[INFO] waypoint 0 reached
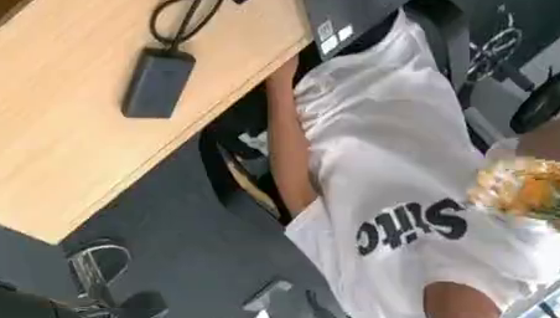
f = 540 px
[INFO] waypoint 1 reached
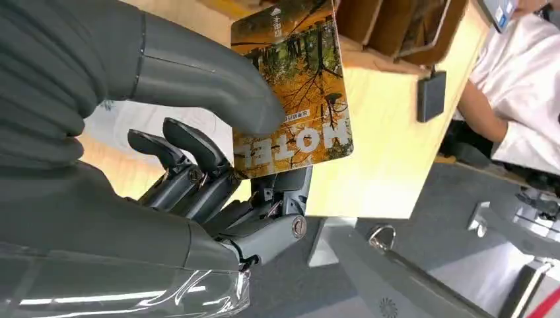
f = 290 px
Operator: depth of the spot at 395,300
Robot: Close to 125.5 cm.
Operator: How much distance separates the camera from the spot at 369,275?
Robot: 136.6 cm, roughly.
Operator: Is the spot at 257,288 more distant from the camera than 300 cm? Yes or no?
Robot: no
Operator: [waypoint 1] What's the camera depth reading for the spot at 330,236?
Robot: 160.8 cm from the camera.
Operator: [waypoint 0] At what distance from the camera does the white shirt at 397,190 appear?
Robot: The camera is 88.2 cm from the white shirt at 397,190.
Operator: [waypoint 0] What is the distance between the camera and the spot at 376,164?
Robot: It's about 90.0 cm away.
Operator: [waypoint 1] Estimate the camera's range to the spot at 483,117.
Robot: 79.3 cm from the camera.
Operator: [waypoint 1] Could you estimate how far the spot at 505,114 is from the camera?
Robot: Looks like 80.5 cm.
